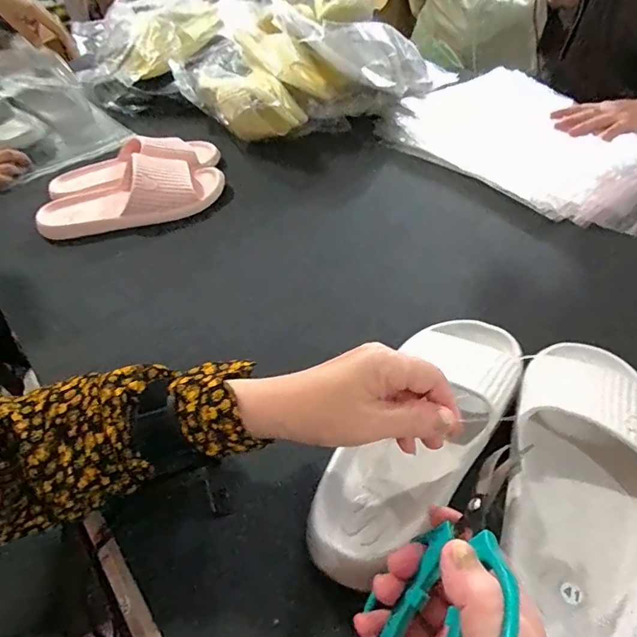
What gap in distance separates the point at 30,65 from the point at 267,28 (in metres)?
0.52

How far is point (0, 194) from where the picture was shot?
2.641 feet

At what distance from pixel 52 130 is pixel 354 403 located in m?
0.92

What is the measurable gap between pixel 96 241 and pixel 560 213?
0.64 meters

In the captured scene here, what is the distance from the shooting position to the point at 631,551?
31.7 centimetres

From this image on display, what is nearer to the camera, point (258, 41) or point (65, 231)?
point (65, 231)

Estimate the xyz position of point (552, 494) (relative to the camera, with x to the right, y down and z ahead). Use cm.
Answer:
(17.4, 13.1, 34.9)

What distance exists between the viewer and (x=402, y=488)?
363 millimetres

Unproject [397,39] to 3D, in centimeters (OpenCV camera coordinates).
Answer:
(14.0, -49.2, 82.7)

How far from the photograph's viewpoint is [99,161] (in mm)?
808

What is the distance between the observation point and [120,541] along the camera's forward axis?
0.36 metres

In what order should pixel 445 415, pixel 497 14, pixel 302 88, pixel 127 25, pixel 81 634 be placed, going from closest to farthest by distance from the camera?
pixel 445 415 < pixel 81 634 < pixel 302 88 < pixel 127 25 < pixel 497 14

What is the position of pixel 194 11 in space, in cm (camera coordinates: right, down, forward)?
(-24.9, -61.6, 94.4)

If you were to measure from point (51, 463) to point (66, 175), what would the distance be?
0.62 metres

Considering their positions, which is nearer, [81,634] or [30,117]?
[81,634]

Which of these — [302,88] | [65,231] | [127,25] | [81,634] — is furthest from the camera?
[127,25]

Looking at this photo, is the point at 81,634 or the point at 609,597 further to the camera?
the point at 81,634

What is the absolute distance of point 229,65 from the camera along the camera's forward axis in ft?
3.00

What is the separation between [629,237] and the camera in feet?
2.00

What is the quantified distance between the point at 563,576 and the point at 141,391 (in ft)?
1.03

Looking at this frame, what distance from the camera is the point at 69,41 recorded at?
101.8 centimetres

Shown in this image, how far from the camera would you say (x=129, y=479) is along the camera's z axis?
1.074 feet

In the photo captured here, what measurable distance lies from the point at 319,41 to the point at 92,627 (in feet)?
2.80
